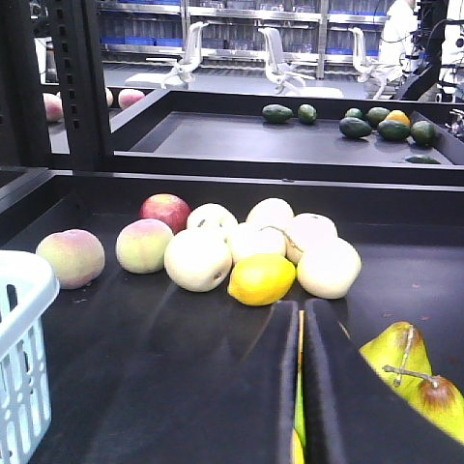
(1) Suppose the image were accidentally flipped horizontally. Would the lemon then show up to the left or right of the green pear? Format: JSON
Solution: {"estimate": "right"}
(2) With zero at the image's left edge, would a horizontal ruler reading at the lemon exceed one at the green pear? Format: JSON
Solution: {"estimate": "no"}
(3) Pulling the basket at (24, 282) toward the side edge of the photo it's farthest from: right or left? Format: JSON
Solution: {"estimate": "right"}
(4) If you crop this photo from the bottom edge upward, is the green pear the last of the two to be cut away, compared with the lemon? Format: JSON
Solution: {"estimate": "no"}
